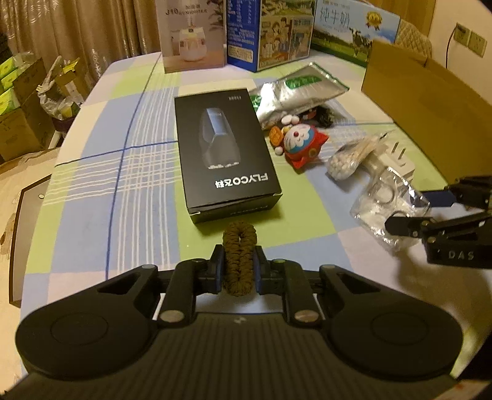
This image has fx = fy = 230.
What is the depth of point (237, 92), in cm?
22.0
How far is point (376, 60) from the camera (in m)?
0.341
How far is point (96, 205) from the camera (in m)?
0.221
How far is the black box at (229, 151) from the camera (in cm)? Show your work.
Physical size ≈ 7.6 cm
Edges: (180, 161), (266, 145)
Size in pixels = √((266 - 180)² + (161 - 145)²) = 87 px
Distance from the camera = focal length · physical size / size in pixels = 230 · 7.6 / 87 = 20.1 cm
